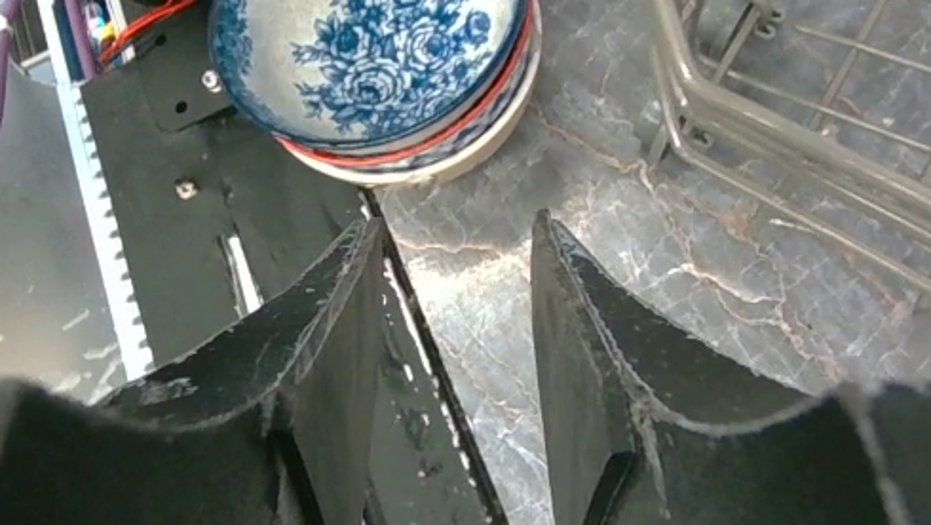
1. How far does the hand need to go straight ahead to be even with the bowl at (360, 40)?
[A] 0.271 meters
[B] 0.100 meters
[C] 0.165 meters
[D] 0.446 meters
C
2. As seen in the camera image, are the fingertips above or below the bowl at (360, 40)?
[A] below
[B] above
A
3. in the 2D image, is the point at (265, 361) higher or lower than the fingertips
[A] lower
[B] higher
A
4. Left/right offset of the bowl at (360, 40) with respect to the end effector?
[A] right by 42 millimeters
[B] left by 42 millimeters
B
